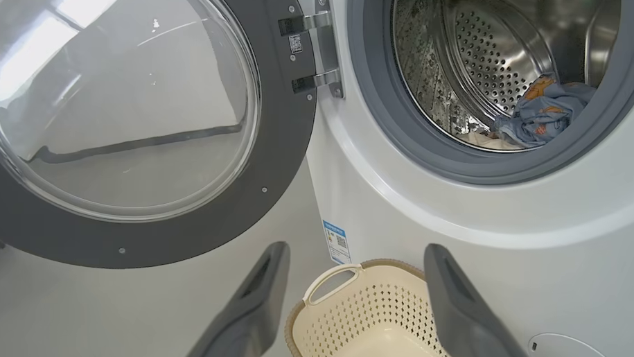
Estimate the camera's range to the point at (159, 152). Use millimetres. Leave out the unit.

412

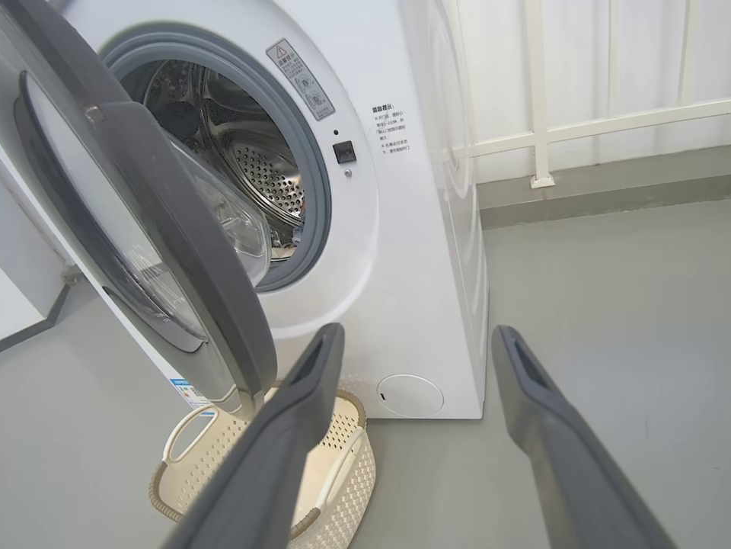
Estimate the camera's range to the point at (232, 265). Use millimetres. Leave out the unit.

252

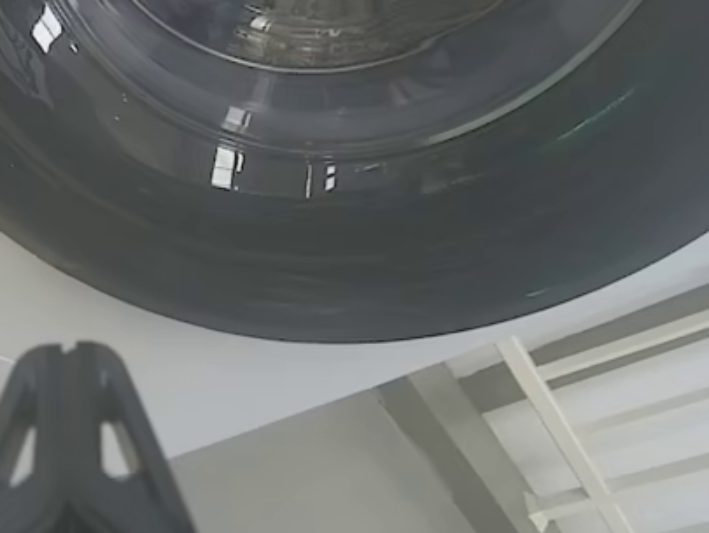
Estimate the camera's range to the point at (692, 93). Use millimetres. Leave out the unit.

395

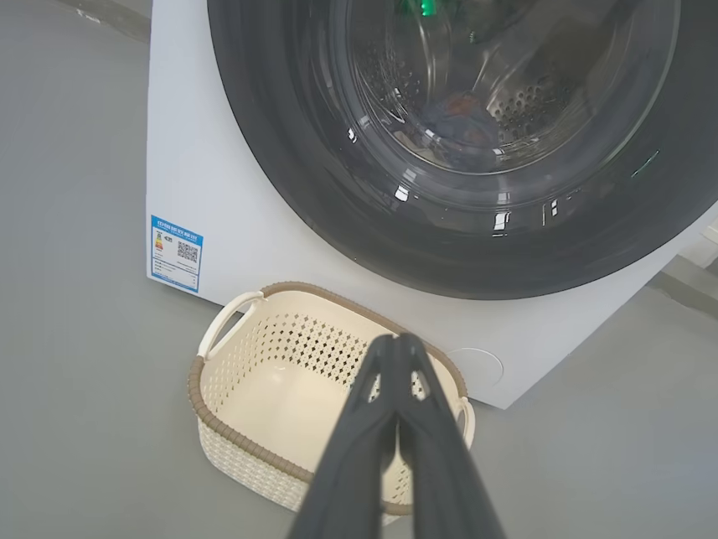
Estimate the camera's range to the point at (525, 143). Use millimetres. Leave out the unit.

403

